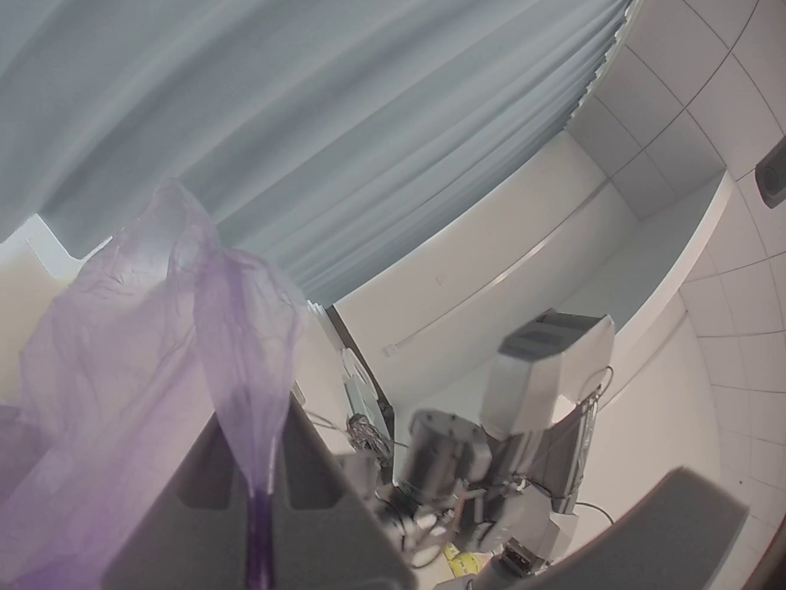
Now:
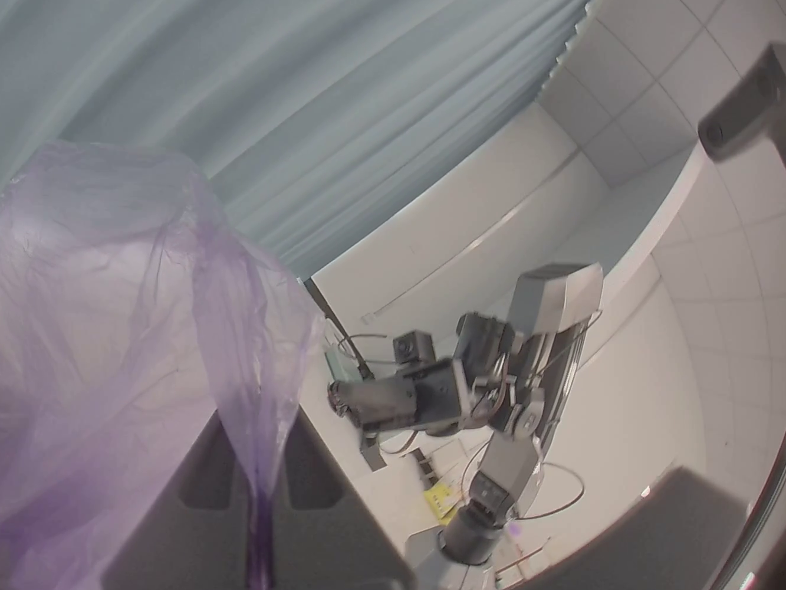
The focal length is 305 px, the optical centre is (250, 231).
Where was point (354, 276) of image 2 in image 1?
[377, 305]
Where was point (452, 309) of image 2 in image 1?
[473, 345]
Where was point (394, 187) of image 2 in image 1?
[423, 216]
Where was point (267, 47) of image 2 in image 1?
[317, 70]
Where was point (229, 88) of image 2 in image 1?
[271, 110]
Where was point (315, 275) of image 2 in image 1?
[337, 303]
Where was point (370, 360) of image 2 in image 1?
[389, 393]
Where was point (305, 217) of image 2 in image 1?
[334, 244]
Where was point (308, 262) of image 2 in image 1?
[333, 290]
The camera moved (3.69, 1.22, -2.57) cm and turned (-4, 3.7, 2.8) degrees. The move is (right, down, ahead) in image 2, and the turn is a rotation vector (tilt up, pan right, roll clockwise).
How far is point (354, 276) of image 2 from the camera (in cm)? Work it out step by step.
Match in image 1: (377, 305)
Lens distortion: small
With the camera's turn undone = (377, 305) rotated by (4, -3.7, -2.8) degrees = (356, 276)
Disparity in x = 356 − 354 = 2 px, too small to triangulate
Depth by eye ≈ 242.5 cm
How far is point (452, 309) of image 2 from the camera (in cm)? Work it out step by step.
Match in image 1: (473, 345)
Lens distortion: too large to triangulate
Depth by eye ≈ 210.8 cm
